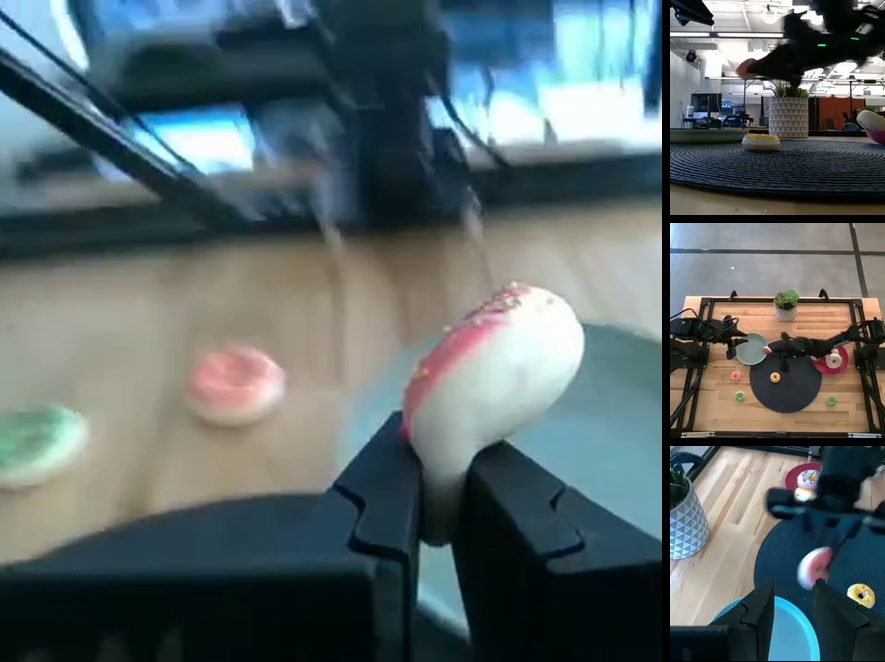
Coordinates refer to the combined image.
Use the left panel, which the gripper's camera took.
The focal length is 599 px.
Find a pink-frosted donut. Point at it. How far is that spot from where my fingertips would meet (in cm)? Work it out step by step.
Where the fingertips would meet: pixel (436, 434), depth ≈ 10.9 cm
Pink-frosted donut: pixel (492, 376), depth ≈ 8.8 cm
Ahead = object depth − fingertip depth = 8.8 − 10.9 = -2.1 cm
Right of the fingertips ≈ 0.6 cm
Down from the fingertips ≈ -1.2 cm
Straight-line distance = √(ahead² + right² + down²) = √((-2.1)² + 0.6² + (-1.2)²) = 2.5 cm
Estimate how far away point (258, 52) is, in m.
0.720
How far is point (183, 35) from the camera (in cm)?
75.1
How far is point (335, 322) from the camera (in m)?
0.367
